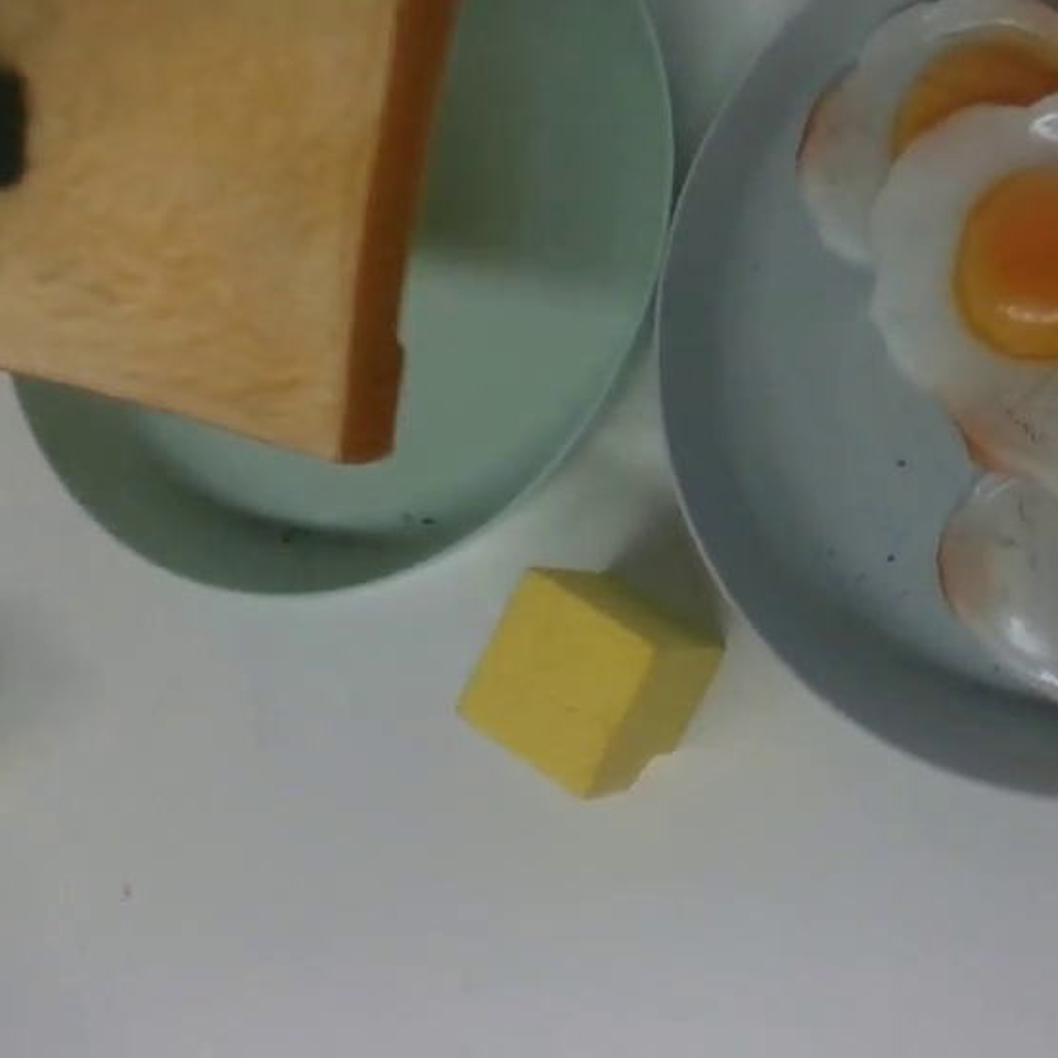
Give your best guess for how wide the yellow cube near <593, 671> is.
approximately 4.7 cm
checking depth order, the yellow cube near <593, 671> or the mint-green plate near <252, 518> nearer the camera?
the yellow cube
